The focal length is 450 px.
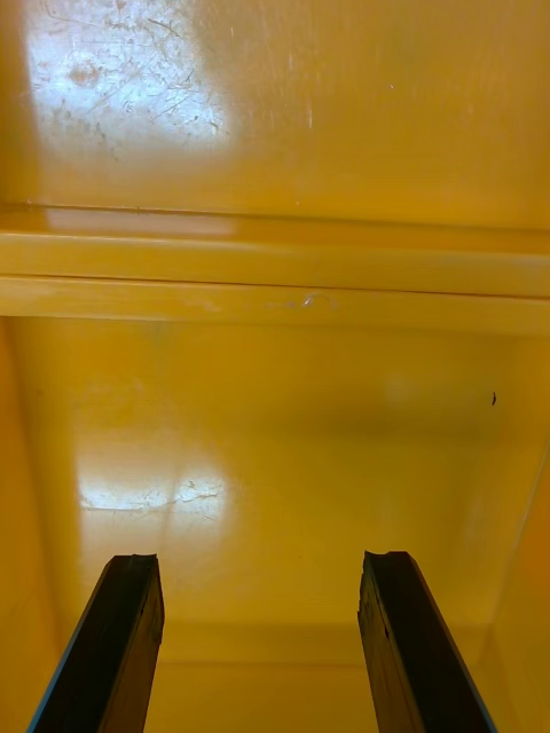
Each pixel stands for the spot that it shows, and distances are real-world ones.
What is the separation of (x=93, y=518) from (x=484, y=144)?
29.0cm

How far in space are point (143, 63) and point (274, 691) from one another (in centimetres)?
37.9

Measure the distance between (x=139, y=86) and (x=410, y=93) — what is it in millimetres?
119

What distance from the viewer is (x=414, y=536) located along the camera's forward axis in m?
0.280

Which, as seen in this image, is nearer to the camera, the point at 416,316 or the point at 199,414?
the point at 416,316

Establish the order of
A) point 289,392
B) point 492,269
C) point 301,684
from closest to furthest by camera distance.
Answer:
1. point 492,269
2. point 289,392
3. point 301,684

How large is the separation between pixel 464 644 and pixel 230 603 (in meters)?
0.170

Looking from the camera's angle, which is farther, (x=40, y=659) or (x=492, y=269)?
(x=40, y=659)

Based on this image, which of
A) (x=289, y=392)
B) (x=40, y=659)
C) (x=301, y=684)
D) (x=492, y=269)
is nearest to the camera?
(x=492, y=269)

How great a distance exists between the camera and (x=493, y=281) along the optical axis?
0.524ft

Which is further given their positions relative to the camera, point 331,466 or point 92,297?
point 331,466

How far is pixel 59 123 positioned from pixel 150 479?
7.43 inches

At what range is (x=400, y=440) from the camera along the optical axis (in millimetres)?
256

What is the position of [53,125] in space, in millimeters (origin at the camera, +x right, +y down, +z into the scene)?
(-94, -102, 198)

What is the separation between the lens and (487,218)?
214 mm

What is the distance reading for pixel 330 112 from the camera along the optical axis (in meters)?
0.198

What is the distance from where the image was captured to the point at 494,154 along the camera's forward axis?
0.205 meters

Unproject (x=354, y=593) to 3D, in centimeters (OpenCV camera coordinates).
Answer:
(6.0, 15.7, 29.4)

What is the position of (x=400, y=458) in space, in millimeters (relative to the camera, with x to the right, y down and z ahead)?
(79, 60, 260)

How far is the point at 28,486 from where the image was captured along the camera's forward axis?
25.9cm

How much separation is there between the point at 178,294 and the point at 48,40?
0.422 ft

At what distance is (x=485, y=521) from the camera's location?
277mm

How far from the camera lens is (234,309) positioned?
162mm
